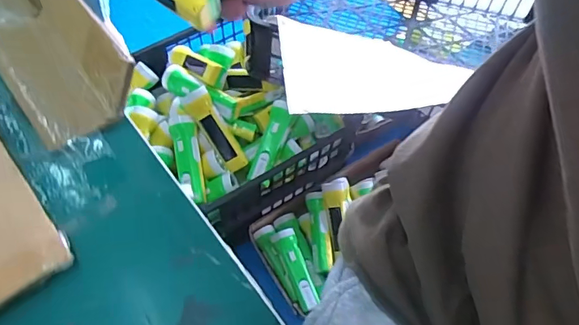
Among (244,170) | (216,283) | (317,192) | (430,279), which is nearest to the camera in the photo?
(216,283)

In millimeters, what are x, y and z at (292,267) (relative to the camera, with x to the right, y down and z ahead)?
(5, 212, 913)

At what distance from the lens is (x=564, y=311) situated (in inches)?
8.78

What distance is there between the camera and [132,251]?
0.258 meters

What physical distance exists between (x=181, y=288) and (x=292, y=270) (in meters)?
0.683

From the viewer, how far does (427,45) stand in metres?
0.958

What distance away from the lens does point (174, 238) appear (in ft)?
0.863

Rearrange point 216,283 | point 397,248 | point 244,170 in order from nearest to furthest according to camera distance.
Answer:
point 216,283 < point 397,248 < point 244,170

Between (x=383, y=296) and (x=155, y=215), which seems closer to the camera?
(x=155, y=215)

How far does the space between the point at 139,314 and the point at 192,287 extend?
0.031m

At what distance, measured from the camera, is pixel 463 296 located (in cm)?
28.1

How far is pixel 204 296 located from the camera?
0.247 metres

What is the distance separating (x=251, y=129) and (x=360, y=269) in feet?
1.880

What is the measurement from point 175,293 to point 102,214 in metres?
0.067

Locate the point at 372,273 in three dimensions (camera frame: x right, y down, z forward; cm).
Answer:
(5.9, 7.9, 32.1)

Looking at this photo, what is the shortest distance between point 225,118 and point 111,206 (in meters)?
0.595

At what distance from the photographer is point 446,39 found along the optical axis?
3.183 ft

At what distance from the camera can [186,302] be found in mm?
245

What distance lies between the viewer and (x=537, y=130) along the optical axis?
0.246 meters

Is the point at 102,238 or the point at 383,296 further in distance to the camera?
the point at 383,296

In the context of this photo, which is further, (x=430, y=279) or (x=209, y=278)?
(x=430, y=279)

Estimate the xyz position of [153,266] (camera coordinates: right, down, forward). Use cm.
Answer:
(-7.7, 5.9, 25.4)
